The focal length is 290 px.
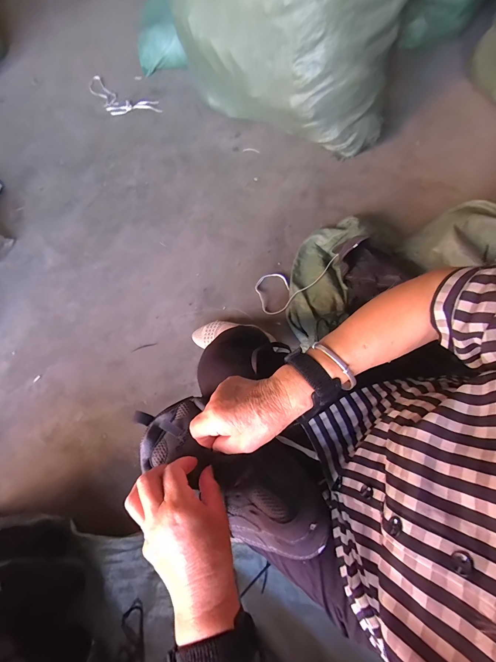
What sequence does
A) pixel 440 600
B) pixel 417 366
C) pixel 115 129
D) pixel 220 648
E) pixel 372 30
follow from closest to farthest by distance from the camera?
1. pixel 440 600
2. pixel 220 648
3. pixel 417 366
4. pixel 372 30
5. pixel 115 129

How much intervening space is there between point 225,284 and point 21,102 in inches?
54.46

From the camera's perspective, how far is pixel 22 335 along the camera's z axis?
35.92 inches

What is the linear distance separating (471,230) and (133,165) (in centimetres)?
117.2

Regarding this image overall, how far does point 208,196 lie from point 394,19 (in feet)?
2.377

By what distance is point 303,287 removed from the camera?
923mm

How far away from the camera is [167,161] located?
1.152 meters

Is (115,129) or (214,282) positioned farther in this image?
(115,129)

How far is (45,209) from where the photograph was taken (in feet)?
3.549

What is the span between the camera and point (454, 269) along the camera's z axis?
0.961 feet

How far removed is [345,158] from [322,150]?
0.102 metres

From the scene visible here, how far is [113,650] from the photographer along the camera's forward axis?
0.616 metres

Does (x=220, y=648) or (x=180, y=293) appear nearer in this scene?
(x=220, y=648)

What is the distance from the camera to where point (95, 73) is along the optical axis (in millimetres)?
1377

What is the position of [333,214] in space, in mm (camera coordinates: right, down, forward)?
(304, -412, 1038)

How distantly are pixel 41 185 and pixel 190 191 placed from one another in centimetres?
58.5

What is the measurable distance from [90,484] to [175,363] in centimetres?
37.6

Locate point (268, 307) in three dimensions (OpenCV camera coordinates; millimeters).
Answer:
(64, -73, 928)

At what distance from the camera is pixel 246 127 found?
112.6cm

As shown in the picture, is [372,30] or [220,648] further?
[372,30]

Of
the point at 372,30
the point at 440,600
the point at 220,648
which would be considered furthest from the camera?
the point at 372,30

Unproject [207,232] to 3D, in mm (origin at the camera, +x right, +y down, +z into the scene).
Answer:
(-142, -342, 1020)

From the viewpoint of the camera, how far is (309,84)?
897 mm
